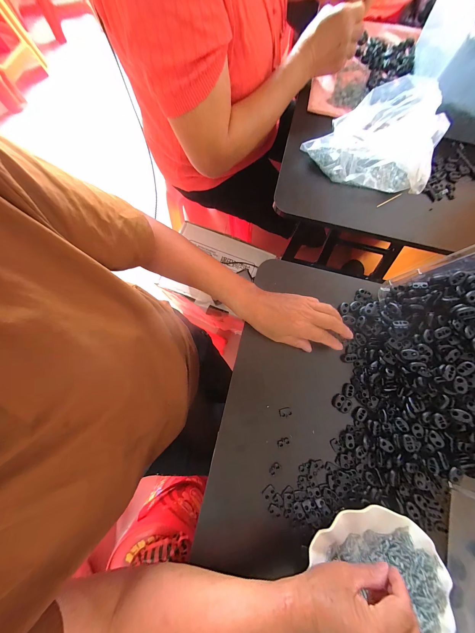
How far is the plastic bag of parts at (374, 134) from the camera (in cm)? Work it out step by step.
Edges: (303, 142), (439, 141)
Real span ≈ 24.4 cm
Apparent span = √((439 - 303)² + (142 - 141)²) = 136 px
Focal length ≈ 220 px
Depth = focal length × real span / apparent span = 220 × 24.4 / 136 = 39.5 cm
